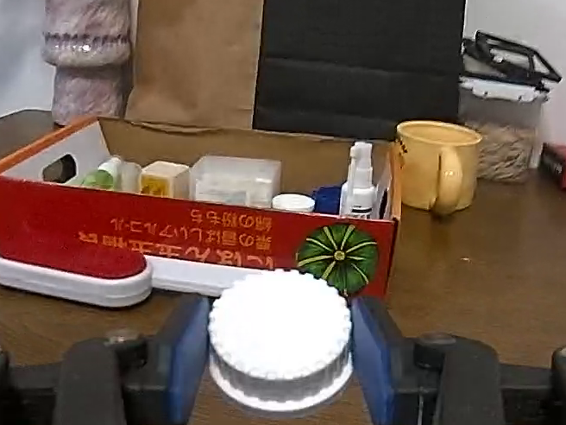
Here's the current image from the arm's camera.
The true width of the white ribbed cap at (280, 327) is 2.6 centimetres.
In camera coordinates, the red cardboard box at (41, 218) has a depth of 48.4 centimetres.
